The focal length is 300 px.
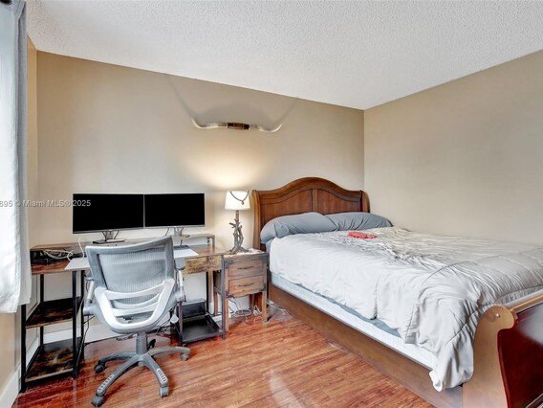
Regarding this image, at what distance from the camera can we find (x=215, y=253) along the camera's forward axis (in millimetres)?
2767

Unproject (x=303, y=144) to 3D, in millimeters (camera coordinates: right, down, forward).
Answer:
(418, -781, 3973)

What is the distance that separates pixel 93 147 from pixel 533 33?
3.80m

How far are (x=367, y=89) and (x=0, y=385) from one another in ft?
13.4

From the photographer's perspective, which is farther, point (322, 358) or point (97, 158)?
point (97, 158)

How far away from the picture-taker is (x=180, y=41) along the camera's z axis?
2.47 metres

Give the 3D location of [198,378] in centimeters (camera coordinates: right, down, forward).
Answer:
(-51, 122, 213)

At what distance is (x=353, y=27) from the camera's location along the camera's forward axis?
228cm

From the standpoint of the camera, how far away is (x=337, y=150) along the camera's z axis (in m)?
4.27

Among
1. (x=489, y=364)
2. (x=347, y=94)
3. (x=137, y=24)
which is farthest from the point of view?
(x=347, y=94)

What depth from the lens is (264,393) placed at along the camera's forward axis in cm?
197

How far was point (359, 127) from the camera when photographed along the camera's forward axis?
4.50 metres

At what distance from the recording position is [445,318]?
1549 millimetres

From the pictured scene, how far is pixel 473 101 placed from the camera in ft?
10.4

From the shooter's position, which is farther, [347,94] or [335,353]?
[347,94]

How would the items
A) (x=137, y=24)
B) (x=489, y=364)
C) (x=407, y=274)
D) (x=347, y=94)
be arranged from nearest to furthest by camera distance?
1. (x=489, y=364)
2. (x=407, y=274)
3. (x=137, y=24)
4. (x=347, y=94)

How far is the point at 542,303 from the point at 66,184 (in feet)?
11.3

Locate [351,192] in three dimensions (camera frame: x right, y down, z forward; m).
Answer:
(1.14, -0.16, 4.33)

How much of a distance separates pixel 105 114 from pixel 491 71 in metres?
3.77

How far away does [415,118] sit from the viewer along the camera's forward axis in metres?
3.80

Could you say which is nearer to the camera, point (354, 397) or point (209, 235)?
point (354, 397)

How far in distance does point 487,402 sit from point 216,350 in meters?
1.85

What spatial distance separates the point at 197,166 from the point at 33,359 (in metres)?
2.08
